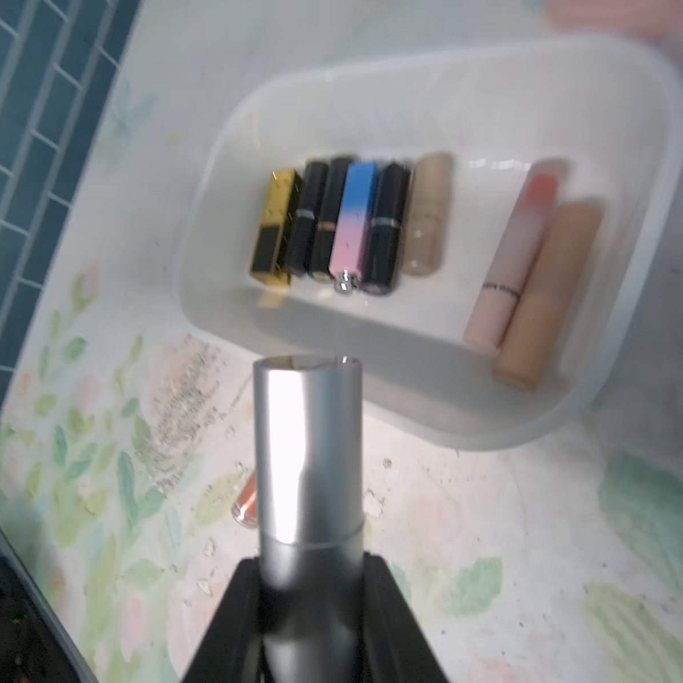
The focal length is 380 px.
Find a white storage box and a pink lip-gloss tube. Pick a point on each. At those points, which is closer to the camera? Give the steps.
White storage box: pixel (579, 98), depth ≈ 18.0 cm
Pink lip-gloss tube: pixel (515, 254), depth ≈ 20.1 cm
Depths: 18.0 < 20.1
Closer to the camera: white storage box
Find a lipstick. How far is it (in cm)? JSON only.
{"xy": [352, 231], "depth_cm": 25.4}
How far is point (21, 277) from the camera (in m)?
0.569
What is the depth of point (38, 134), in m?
0.540
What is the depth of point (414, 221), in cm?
23.4
